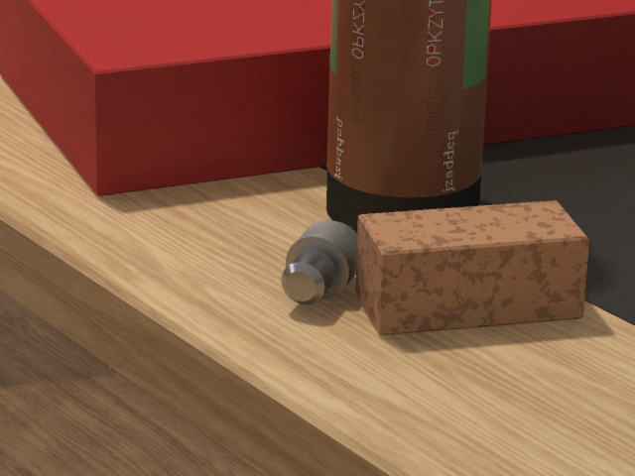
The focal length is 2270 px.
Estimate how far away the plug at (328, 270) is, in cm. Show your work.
Physical size ≈ 2.0 cm
Opposite edges: (297, 241), (346, 286)
Size in pixels = √((346 − 297)² + (286 − 241)²) = 67 px
Distance = focal length × physical size / size in pixels = 2270 × 2.0 / 67 = 67.8 cm
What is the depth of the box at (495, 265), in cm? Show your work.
Physical size ≈ 6.9 cm
Opposite edges: (356, 275), (588, 259)
Size in pixels = √((588 − 356)² + (275 − 259)²) = 233 px
Distance = focal length × physical size / size in pixels = 2270 × 6.9 / 233 = 67.2 cm
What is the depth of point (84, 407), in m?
2.428
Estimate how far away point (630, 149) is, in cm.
79.8
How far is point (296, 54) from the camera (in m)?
0.754
